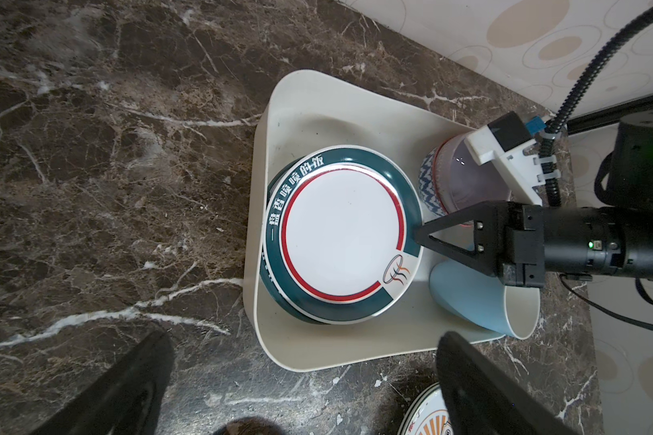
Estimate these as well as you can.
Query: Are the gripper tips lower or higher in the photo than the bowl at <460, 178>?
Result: In the photo, the gripper tips appear lower than the bowl at <460, 178>.
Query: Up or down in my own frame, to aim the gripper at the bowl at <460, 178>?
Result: It's down in the gripper's frame.
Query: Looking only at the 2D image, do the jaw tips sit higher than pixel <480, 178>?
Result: No.
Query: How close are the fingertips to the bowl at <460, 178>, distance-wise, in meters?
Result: Estimated at 0.377 meters.
